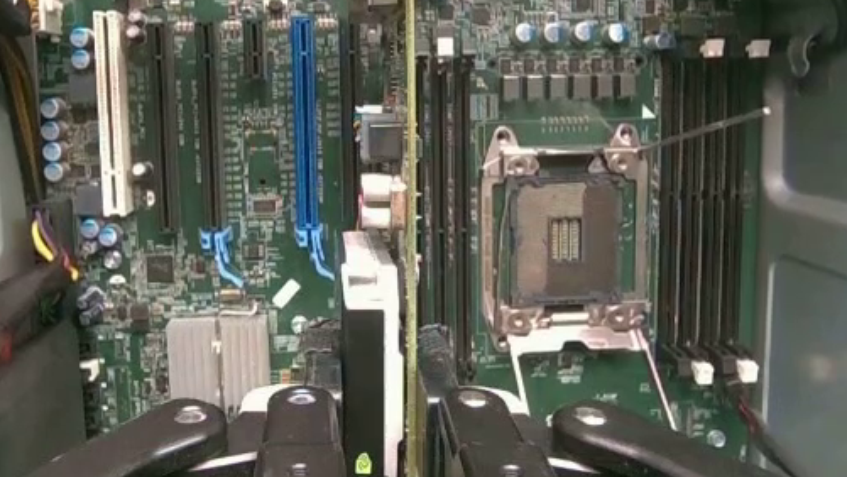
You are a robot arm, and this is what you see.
**Question:** With only rightward moves allowed in the camera's view, which of the processor socket near (565, 225) or the gpu near (376, 344) should be moved to close the gap between them?
**Answer:** The gpu.

**Question:** A time-of-flight sensor at the camera times light round trips. Which gives the shorter round trip: the processor socket near (565, 225) or the gpu near (376, 344)?
**Answer:** The gpu.

**Question:** If you numbered the processor socket near (565, 225) and the gpu near (376, 344) from left to right, which would get number 1: the gpu near (376, 344) or the processor socket near (565, 225)?
**Answer:** The gpu.

